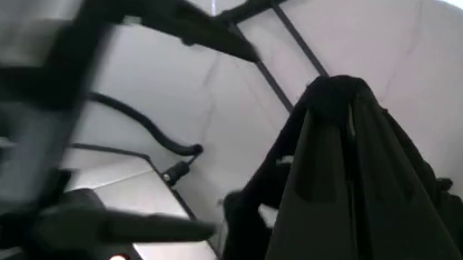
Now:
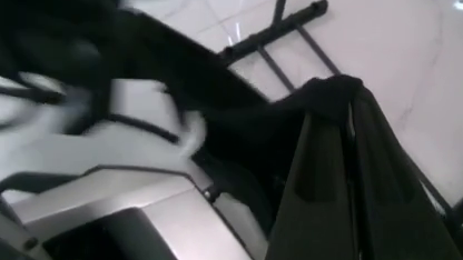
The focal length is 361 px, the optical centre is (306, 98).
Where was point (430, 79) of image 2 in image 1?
[404, 68]
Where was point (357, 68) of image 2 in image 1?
[334, 53]
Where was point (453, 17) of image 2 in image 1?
[432, 7]
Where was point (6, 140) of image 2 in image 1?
out of view
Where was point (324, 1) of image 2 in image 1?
out of view
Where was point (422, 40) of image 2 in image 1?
[399, 28]
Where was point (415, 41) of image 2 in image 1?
[392, 29]
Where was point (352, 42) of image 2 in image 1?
[328, 26]
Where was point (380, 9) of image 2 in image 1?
out of view
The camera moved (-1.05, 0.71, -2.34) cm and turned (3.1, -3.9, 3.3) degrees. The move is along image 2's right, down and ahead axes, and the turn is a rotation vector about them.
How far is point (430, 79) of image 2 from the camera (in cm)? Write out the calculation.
In image 1: (404, 68)
Lens distortion: small
Corrected for the turn = (404, 68) rotated by (-3.1, 3.9, -3.3) degrees = (429, 81)
Parallax in y = 81 - 79 = 2 px, too small to triangulate
Depth by eye: about 110.9 cm
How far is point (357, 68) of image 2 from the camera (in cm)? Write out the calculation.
In image 1: (334, 53)
Lens distortion: small
Corrected for the turn = (334, 53) rotated by (-3.1, 3.9, -3.3) degrees = (357, 70)
Parallax in y = 70 - 68 = 2 px, too small to triangulate
Depth by eye: about 107.5 cm
